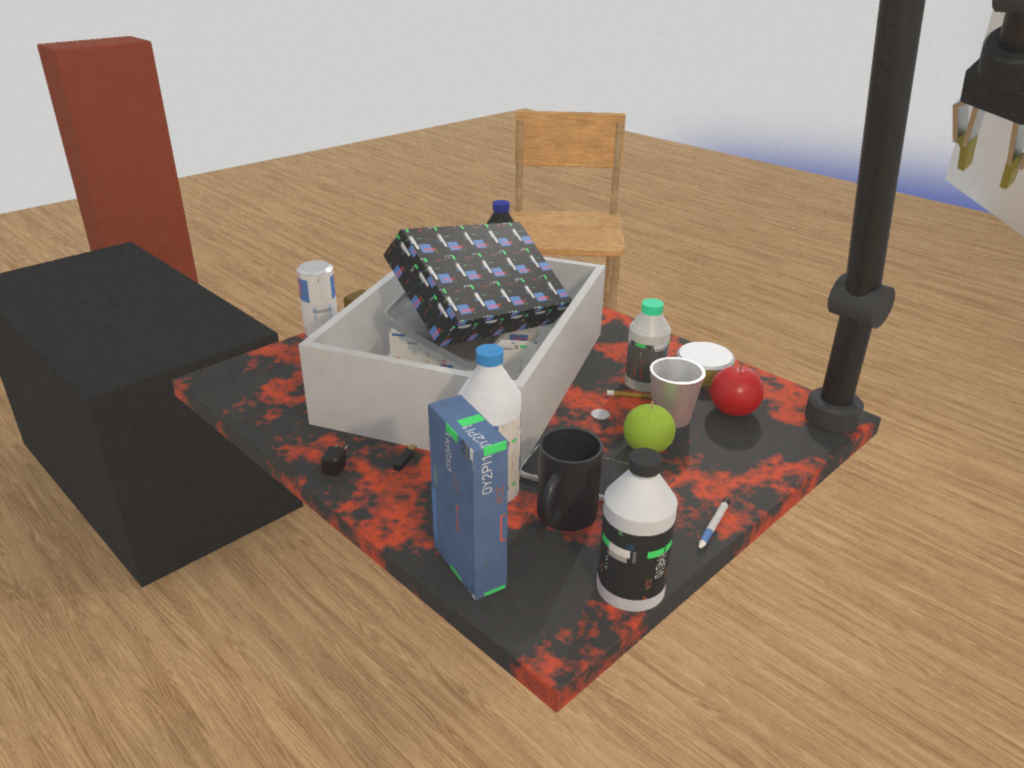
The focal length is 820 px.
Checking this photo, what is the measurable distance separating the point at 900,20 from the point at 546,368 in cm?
53.4

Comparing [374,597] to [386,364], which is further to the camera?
[374,597]

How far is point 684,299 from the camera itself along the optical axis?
12.116 feet

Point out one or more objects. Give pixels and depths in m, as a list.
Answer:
- pen (714, 523): 0.918 m
- plug (404, 458): 1.014 m

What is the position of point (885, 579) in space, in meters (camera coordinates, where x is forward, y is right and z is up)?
(2.163, 0.987, -0.517)

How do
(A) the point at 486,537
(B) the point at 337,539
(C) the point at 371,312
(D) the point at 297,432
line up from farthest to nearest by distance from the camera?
(B) the point at 337,539 > (C) the point at 371,312 > (D) the point at 297,432 > (A) the point at 486,537

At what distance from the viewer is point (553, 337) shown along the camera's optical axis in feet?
3.487

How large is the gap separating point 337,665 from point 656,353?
1188mm

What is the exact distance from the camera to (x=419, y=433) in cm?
104.0

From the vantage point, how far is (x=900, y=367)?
3.168 metres

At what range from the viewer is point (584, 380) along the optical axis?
1.207m

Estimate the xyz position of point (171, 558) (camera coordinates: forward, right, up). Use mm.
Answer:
(2130, -886, -454)

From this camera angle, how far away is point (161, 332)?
209.1 cm

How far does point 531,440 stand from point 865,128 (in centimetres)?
52.3

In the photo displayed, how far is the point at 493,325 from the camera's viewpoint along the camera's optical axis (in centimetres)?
109.5

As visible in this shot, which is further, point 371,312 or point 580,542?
point 371,312

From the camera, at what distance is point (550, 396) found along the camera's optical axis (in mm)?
1090

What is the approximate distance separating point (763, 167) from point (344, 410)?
515.2cm
